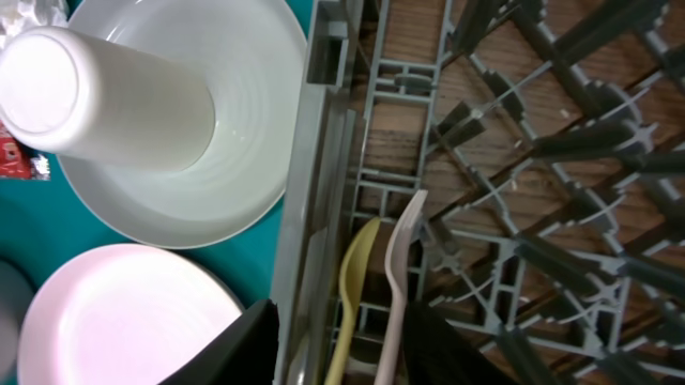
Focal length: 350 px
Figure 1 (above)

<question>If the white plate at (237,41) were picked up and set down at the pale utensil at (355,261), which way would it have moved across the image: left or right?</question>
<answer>Right.</answer>
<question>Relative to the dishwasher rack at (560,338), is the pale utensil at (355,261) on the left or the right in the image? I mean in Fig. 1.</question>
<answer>Left.</answer>
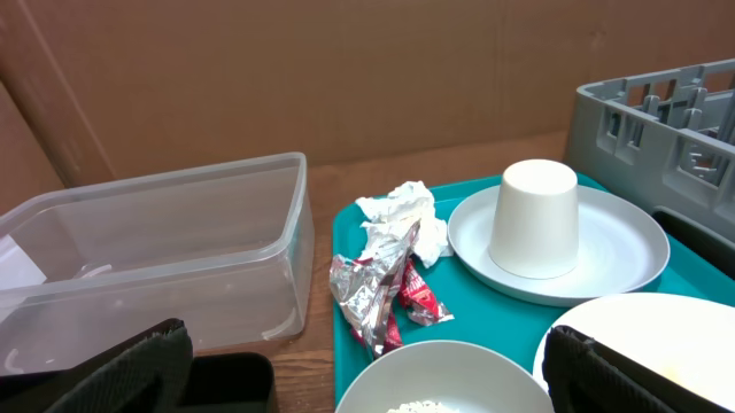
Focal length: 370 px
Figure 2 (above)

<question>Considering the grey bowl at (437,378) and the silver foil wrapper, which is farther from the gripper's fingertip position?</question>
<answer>The silver foil wrapper.</answer>
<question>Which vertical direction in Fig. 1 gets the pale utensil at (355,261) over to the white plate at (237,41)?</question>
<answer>Up.</answer>
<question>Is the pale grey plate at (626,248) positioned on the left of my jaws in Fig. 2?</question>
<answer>Nope.</answer>
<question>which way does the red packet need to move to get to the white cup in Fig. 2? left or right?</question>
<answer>Right.</answer>
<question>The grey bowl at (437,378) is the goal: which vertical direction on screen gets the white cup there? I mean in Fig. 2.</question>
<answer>Down.</answer>
